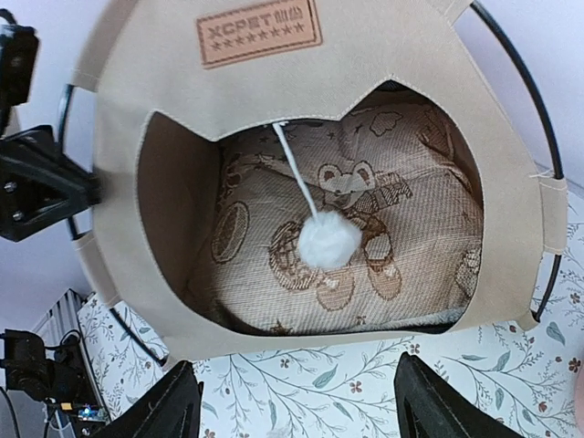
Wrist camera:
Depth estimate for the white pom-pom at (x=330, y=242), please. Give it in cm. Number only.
23.0
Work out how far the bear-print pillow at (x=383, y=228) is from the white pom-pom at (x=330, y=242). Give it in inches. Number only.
2.6
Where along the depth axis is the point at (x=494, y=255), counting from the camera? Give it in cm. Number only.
18.2
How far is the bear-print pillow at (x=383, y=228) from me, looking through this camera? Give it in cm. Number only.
27.0
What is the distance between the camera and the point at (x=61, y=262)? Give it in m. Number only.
0.493
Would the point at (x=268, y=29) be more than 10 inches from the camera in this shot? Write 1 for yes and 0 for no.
0
